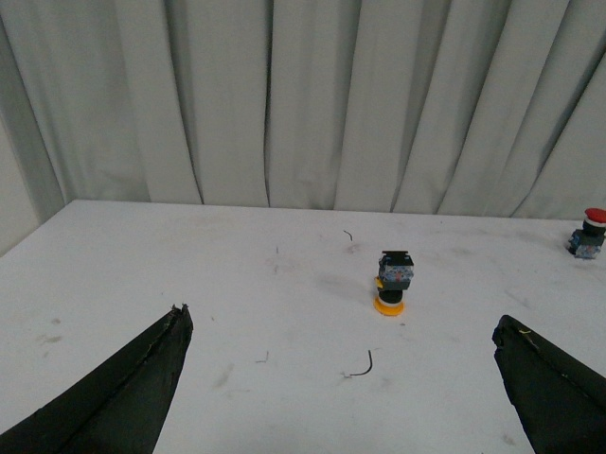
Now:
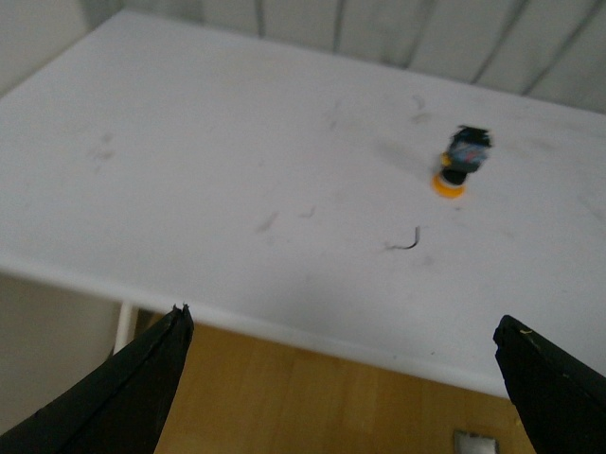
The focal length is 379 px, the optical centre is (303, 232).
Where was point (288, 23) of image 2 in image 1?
[223, 190]
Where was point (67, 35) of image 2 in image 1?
[20, 230]
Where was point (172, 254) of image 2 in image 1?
hidden
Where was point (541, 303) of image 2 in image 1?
[501, 401]
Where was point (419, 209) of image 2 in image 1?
[368, 332]
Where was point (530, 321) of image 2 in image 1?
[496, 423]
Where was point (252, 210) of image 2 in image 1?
[208, 366]
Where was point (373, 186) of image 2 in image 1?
[322, 319]
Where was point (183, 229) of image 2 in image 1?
hidden
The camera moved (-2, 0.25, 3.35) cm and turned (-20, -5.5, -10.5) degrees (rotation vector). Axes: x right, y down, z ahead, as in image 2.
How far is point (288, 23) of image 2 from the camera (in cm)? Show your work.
In image 1: (223, 190)
Lens distortion: small
Without the rotation = (223, 190) rotated by (20, 5.5, 10.5) degrees = (276, 34)
Disparity in x = 276 - 288 = -12 px
Pixels from centre = 276 - 303 = -27 px
Depth = (focal length * move right - pixels from centre * move ahead) / disparity = (379 * (-2) - (-27) * 3.35) / (-12) = (-758 - (-90.45)) / (-12) = -667.55 / (-12) = 55.6 cm
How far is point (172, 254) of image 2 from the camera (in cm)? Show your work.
In image 1: hidden, so can't triangulate
Estimated depth ~ 37.3 cm
